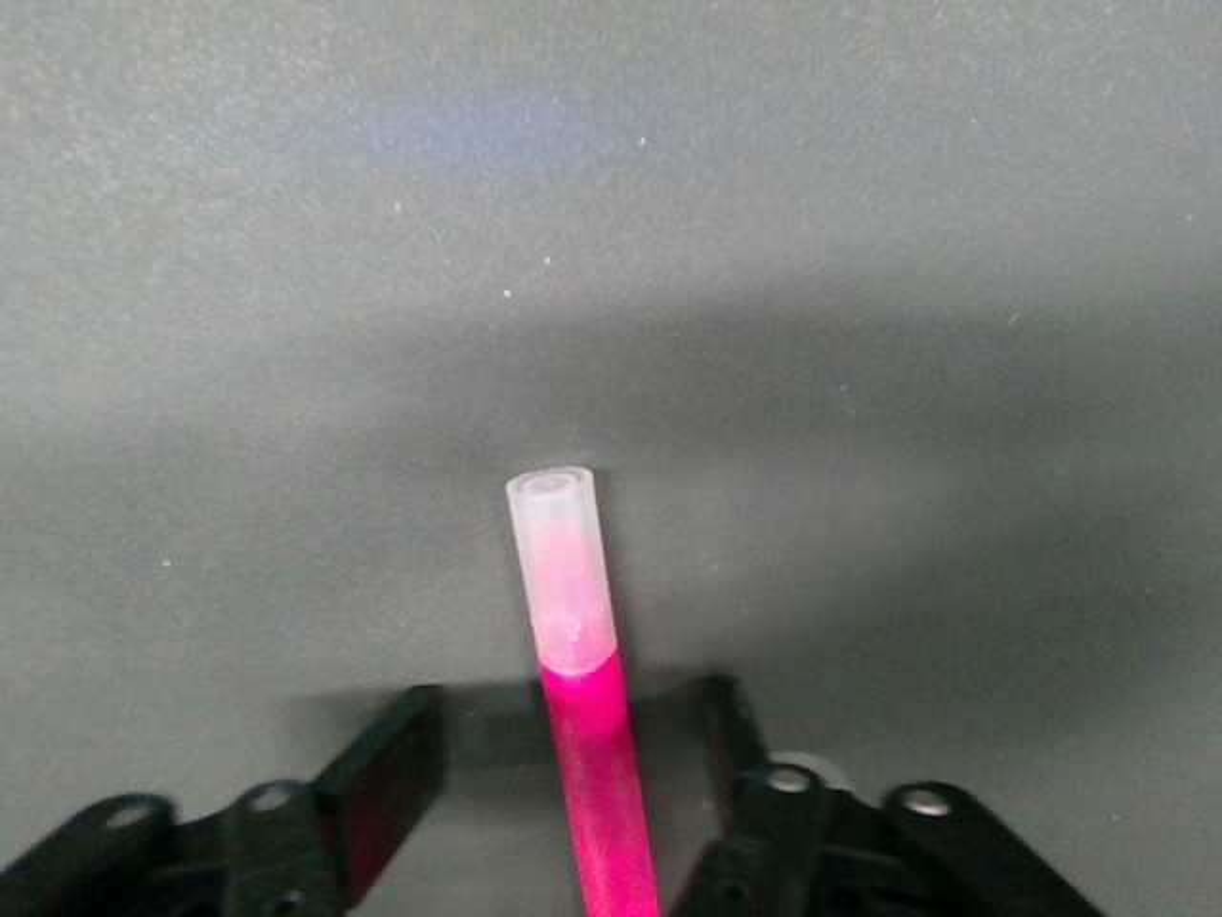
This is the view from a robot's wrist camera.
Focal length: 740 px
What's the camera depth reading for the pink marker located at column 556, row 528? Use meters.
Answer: About 0.131 m.
